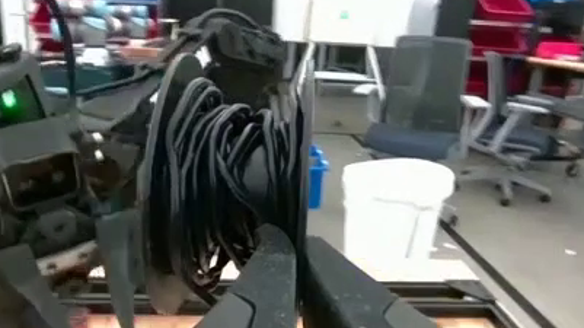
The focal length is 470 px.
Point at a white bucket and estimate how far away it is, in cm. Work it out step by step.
Location: (401, 187)
Opposite edges: (345, 216), (439, 214)
Apparent span = √((439 − 345)² + (216 − 214)²) = 94 px
Physical span ≈ 37.5 cm
Depth = focal length × physical span / apparent span = 470 × 37.5 / 94 = 187.5 cm
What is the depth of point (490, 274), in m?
2.381
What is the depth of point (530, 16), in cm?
396.5
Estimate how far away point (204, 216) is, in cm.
12.2
